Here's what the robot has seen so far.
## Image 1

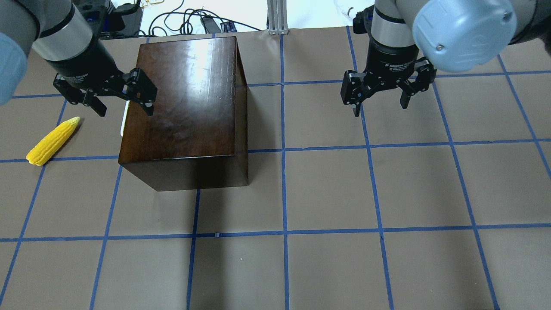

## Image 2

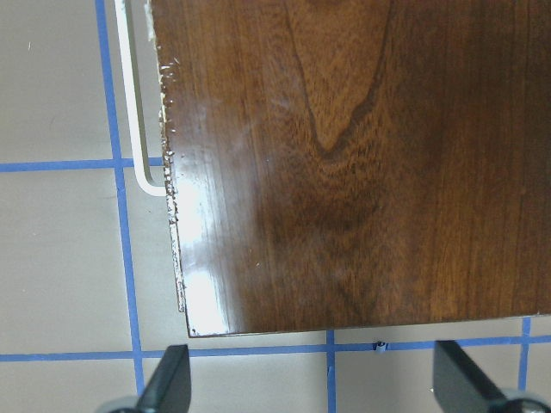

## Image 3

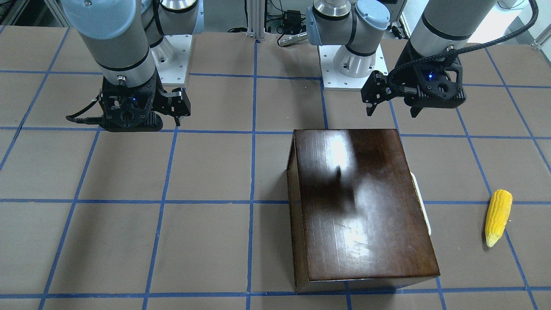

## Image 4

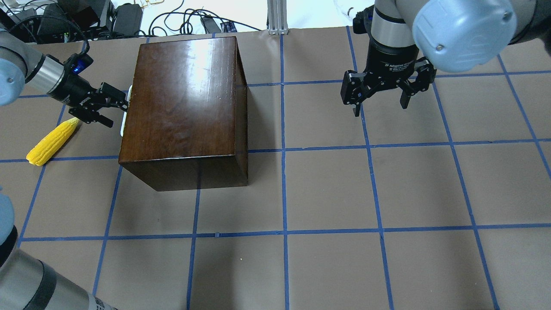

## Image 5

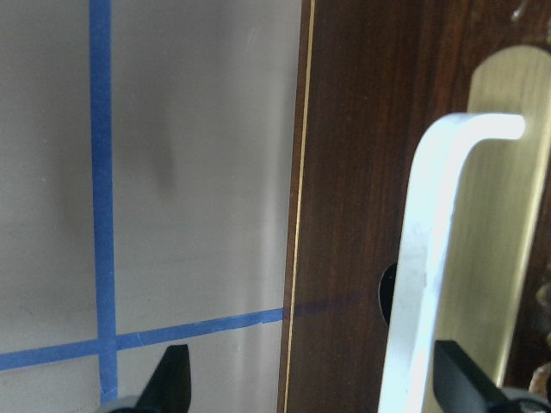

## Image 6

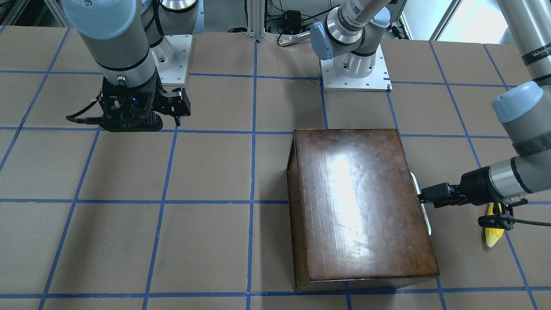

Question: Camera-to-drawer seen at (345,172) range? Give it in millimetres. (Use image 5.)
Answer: 218

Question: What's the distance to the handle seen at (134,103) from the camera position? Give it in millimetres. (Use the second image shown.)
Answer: 296

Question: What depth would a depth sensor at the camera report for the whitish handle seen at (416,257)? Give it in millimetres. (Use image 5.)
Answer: 121

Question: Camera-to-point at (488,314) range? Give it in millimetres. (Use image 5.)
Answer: 133

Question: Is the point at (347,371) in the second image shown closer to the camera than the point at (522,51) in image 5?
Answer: no

